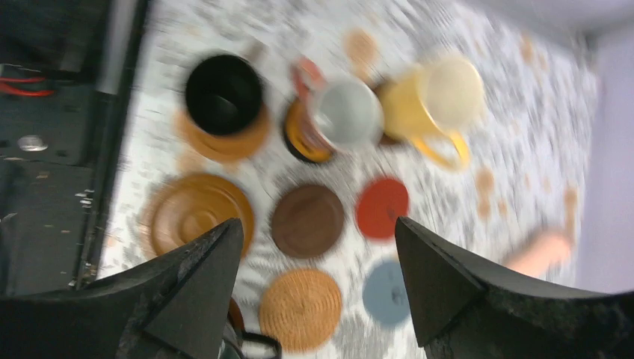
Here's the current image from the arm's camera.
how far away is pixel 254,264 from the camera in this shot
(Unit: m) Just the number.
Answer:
0.352
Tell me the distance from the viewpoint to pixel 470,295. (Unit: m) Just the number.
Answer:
0.074
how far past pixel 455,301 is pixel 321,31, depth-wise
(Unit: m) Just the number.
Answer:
0.298
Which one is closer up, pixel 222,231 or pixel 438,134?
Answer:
pixel 222,231
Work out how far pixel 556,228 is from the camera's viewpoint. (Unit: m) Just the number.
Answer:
0.536
